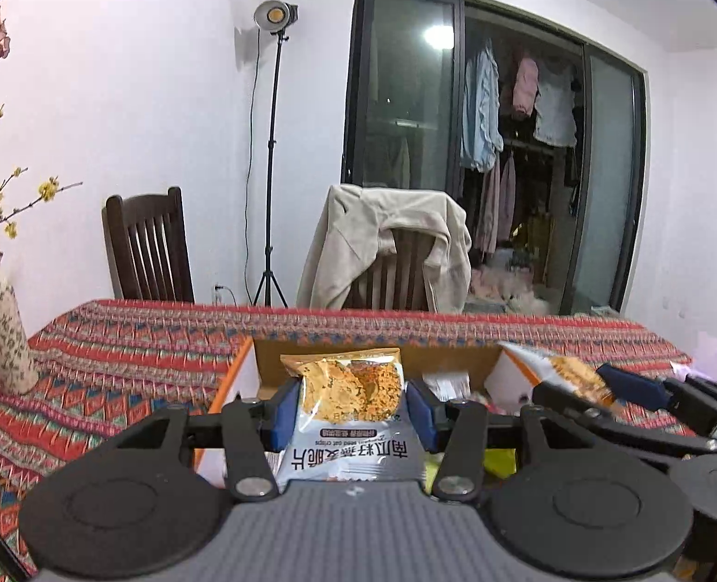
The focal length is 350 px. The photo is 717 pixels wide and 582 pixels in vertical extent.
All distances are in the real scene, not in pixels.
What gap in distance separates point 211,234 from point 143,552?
1.49 metres

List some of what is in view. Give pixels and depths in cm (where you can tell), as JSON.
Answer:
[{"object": "orange cardboard snack box", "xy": [248, 377], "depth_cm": 36.7}, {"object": "patterned red tablecloth", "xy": [128, 340], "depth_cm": 48.2}, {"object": "light stand", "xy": [269, 178], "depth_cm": 166.6}, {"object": "beige jacket", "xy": [383, 243], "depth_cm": 117.8}, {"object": "flower vase", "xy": [8, 345]}]

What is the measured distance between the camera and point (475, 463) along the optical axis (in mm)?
66

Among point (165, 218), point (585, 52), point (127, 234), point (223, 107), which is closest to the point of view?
point (127, 234)

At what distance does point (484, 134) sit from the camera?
228.4cm

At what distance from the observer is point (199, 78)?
1054mm

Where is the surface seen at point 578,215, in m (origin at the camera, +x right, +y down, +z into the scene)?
(1.580, -0.557, 2.083)

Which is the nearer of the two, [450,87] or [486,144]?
[450,87]

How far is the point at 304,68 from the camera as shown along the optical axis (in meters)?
1.56

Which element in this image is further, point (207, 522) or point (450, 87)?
point (450, 87)

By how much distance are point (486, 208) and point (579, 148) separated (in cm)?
112.5

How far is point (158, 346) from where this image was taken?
0.48 m

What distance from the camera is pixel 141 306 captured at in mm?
615

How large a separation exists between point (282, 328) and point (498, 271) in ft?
10.93

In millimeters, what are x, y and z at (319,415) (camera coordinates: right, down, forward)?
(-16, 51, 135)

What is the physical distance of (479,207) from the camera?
10.332 ft

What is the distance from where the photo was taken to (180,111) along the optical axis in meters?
0.97

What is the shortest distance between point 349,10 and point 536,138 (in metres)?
1.92
